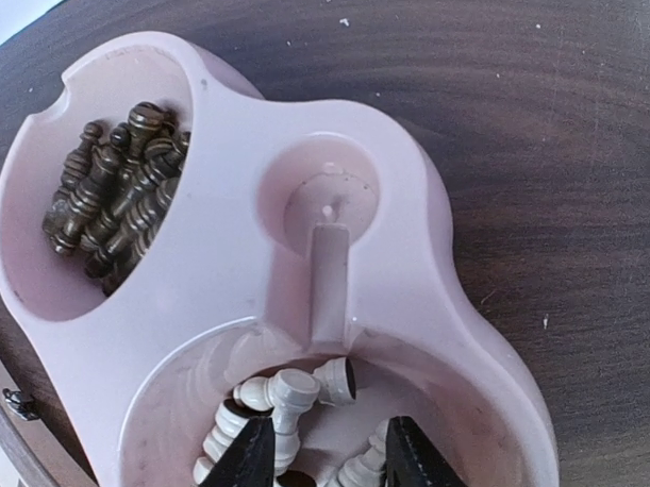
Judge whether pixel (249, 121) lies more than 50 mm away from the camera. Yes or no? Yes.
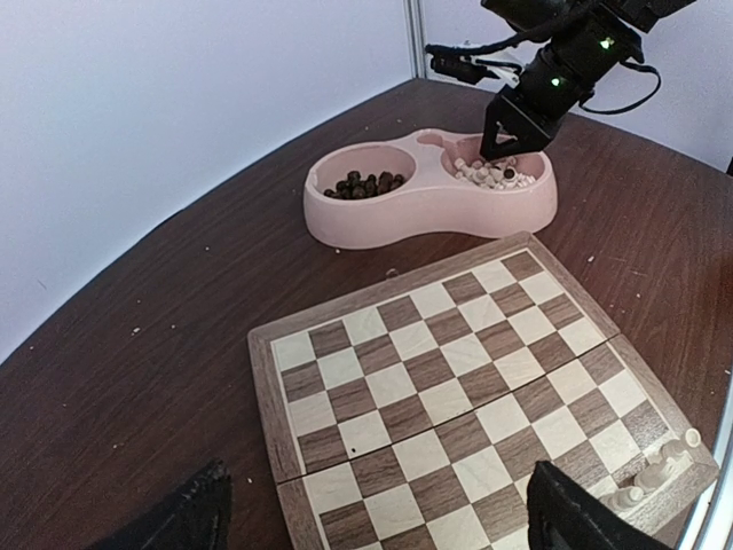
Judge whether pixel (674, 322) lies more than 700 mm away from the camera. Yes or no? No.
